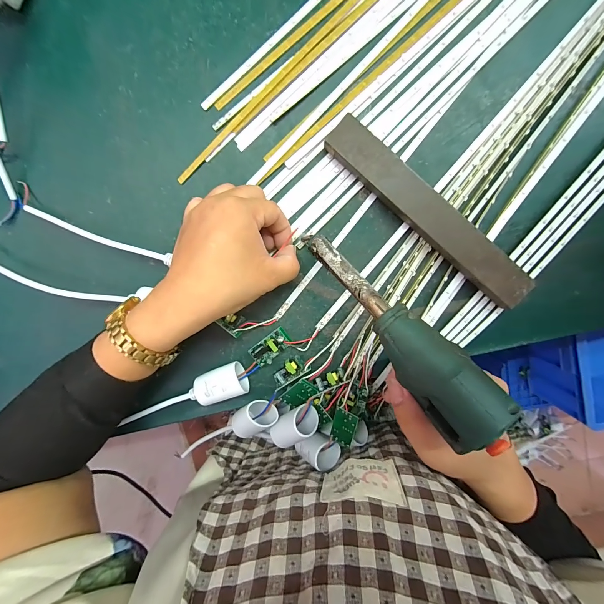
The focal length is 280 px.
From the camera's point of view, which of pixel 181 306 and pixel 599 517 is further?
pixel 599 517

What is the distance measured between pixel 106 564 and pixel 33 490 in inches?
3.51

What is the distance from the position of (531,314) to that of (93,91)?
17.00 inches

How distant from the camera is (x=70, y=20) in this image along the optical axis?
0.23 meters

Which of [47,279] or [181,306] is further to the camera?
[47,279]

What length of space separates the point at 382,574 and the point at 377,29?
38.3 cm

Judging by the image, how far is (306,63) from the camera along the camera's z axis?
23.0 centimetres

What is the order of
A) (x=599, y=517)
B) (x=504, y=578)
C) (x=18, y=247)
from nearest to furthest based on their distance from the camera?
(x=504, y=578) → (x=18, y=247) → (x=599, y=517)

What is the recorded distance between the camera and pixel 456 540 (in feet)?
0.58

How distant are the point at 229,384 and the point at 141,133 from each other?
0.764 ft

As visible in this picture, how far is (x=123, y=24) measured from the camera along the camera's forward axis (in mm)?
233

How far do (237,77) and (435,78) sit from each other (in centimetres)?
16.3

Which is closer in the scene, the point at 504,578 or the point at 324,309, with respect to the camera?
the point at 504,578

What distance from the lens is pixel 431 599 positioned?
6.14 inches

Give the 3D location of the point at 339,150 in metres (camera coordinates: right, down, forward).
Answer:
(0.030, -0.122, 0.226)

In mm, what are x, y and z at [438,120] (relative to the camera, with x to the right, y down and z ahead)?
(114, -151, 235)

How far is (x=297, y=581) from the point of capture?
0.540 feet

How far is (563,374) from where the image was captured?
632 mm

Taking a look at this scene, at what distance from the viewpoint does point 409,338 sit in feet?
0.55

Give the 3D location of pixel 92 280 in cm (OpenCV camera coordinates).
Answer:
(-19.8, -2.1, 26.3)

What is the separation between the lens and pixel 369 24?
227mm

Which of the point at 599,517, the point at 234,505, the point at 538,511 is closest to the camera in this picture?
the point at 234,505

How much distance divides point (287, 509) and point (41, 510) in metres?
0.18
